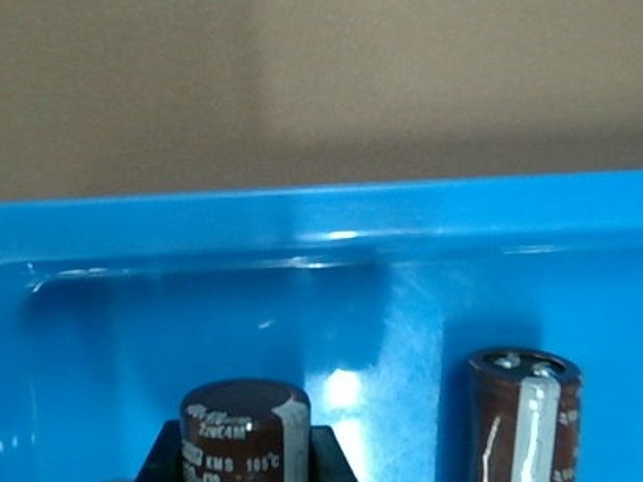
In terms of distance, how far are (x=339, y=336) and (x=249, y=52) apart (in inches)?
3.25

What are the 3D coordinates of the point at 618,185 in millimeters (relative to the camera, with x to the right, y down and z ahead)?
(70, -13, 147)

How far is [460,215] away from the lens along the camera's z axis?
144mm

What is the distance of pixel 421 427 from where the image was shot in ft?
0.603

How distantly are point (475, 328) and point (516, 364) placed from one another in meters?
0.016

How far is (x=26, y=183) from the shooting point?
162 millimetres

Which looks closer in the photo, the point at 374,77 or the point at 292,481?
the point at 292,481

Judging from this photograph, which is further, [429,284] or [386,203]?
[429,284]

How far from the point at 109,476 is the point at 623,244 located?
0.165 metres

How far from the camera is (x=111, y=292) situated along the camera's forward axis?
166 millimetres

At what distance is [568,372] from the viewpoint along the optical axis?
0.534ft

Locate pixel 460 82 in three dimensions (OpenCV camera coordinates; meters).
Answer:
(0.038, -0.044, 0.172)

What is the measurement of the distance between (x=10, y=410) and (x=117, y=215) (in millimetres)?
72

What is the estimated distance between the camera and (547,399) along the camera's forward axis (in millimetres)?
156

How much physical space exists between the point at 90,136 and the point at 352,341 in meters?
0.092

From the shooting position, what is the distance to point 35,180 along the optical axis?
162mm

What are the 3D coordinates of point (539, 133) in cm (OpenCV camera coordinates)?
(6.2, -3.1, 17.6)

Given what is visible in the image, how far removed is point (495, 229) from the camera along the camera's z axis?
146 mm

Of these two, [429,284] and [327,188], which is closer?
[327,188]

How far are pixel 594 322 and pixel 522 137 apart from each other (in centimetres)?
5.9

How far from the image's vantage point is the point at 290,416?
0.130 metres
